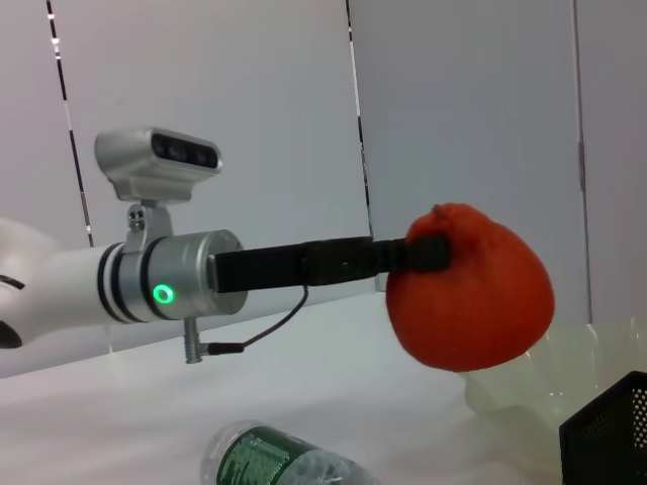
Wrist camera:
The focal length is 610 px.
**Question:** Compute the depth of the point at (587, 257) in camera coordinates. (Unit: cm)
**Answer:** About 60.5 cm

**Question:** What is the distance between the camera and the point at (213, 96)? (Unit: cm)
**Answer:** About 84.9 cm

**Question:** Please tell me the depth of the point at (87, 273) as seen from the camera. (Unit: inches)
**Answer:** About 16.5 in

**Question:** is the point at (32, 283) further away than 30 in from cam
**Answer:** Nope

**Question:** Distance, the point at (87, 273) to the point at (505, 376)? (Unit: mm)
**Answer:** About 324 mm

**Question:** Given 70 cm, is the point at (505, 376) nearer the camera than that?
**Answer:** Yep

